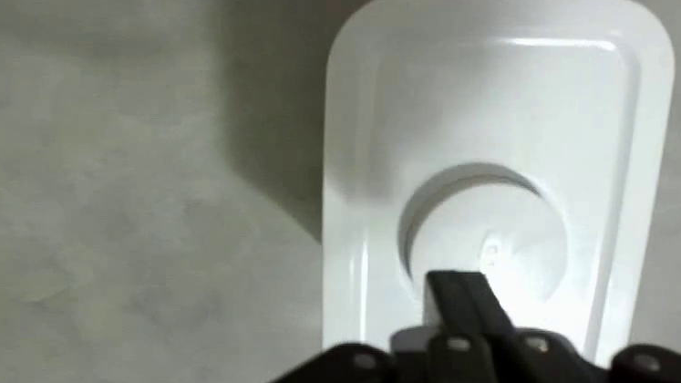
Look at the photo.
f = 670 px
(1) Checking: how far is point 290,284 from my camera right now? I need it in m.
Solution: 0.398 meters
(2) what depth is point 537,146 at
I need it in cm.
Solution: 21.2 centimeters
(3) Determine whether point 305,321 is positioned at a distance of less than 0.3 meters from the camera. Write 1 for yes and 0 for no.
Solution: 0
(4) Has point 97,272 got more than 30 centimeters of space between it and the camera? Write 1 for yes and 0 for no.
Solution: 1
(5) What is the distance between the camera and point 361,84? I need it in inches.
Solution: 8.2 inches
